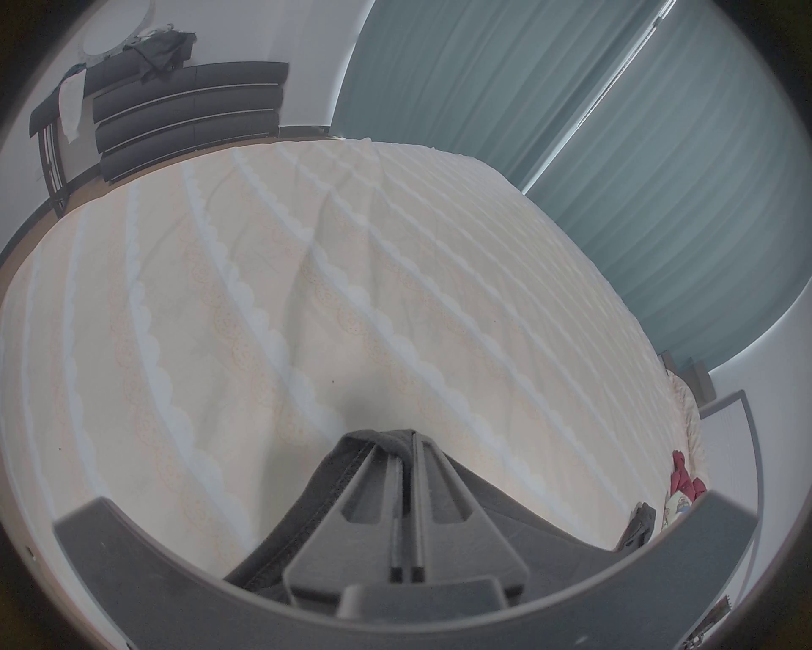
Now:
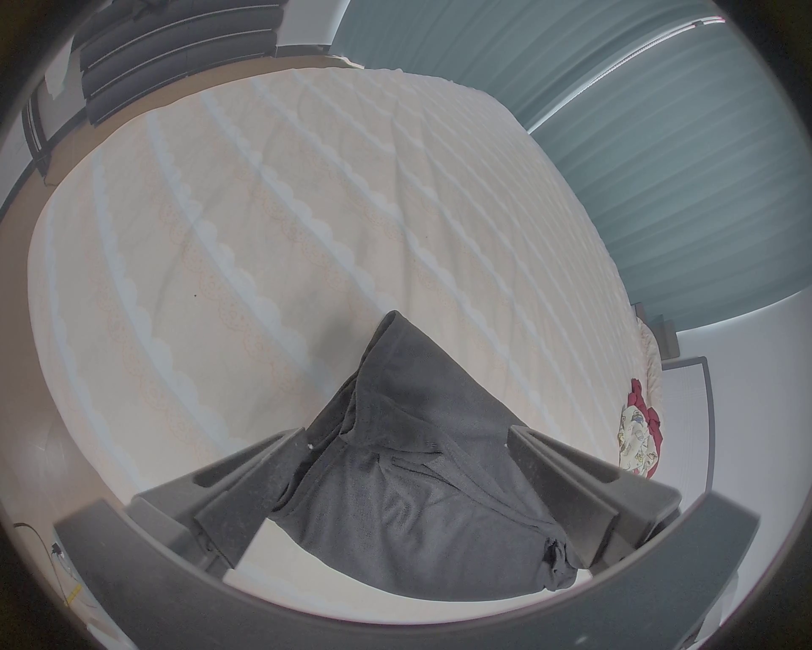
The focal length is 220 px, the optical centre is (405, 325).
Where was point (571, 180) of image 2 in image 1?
[575, 235]
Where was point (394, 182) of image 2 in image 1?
[297, 288]
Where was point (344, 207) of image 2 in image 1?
[202, 345]
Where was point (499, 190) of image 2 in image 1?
[486, 267]
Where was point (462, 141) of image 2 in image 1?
[435, 209]
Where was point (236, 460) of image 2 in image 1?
on the gripper
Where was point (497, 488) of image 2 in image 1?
out of view
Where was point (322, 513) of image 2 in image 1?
out of view
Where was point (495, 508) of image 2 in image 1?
out of view
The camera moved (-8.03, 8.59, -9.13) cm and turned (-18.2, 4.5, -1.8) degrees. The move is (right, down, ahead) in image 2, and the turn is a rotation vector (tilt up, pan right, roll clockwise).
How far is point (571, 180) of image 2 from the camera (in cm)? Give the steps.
Match in image 1: (575, 235)
Lens distortion: too large to triangulate
Estimated depth ≈ 93.5 cm
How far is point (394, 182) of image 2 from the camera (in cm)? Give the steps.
Match in image 1: (297, 288)
Lens distortion: too large to triangulate
Estimated depth ≈ 22.5 cm
